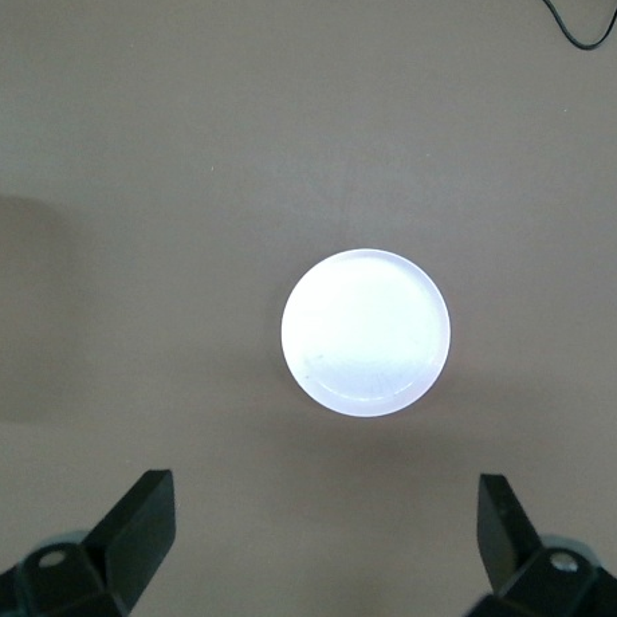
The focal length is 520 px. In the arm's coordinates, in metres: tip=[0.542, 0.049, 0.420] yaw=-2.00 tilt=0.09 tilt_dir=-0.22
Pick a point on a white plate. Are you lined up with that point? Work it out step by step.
White plate: at (366, 334)
Going straight down, the gripper lands at: (359, 339)
Gap right in the image ~ 0.009 m
Gap up in the image ~ 0.005 m
Image right, in the arm's axes = (cos(yaw), sin(yaw)) = (cos(-2.00), sin(-2.00)) = (-0.416, -0.909)
Image up, in the arm's axes = (-sin(yaw), cos(yaw)) = (0.909, -0.416)
Move = gap right * image right + gap up * image up = 0.009 * (-0.416, -0.909) + 0.005 * (0.909, -0.416) = (0.001, -0.010) m
Goal = tip + move = (0.542, 0.049) + (0.001, -0.010) = (0.543, 0.039) m
Distance to move = sqrt(0.001**2 + (-0.010)**2) = 0.010 m
Lined up (within 0.02 m)? 0.010 < 0.02, so yes
